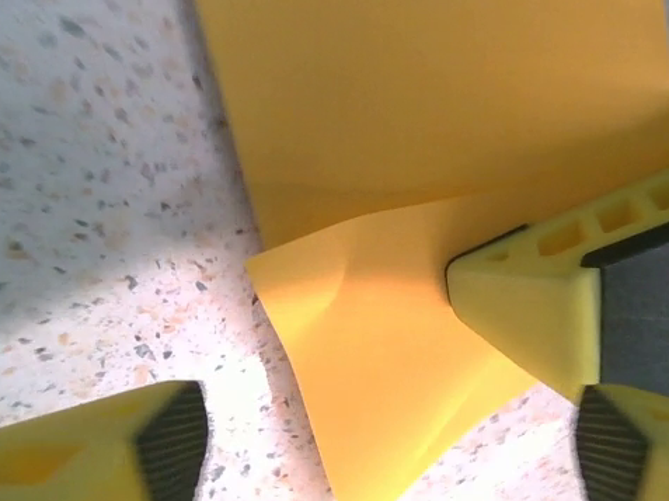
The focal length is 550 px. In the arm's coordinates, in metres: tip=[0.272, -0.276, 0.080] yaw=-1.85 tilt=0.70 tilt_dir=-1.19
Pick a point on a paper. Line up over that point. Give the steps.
Paper: pixel (434, 41)
Going straight down, the gripper lands at: (276, 336)
Offset right in the picture ≈ 0.031 m
Offset up in the picture ≈ 0.071 m
Picture right, in the arm's axes = (cos(yaw), sin(yaw)) = (cos(-1.85), sin(-1.85)) = (-0.276, -0.961)
Picture up, in the arm's axes = (-sin(yaw), cos(yaw)) = (0.961, -0.276)
Move = offset right × picture right + offset up × picture up = 0.031 × (-0.276, -0.961) + 0.071 × (0.961, -0.276) = (0.060, -0.049) m
New position = tip + move = (0.272, -0.276) + (0.060, -0.049) = (0.332, -0.325) m
Length of the move = √(0.060² + (-0.049)²) = 0.077 m
Lined up to begin with (within 0.02 m)? 0.077 ≥ 0.02, so no
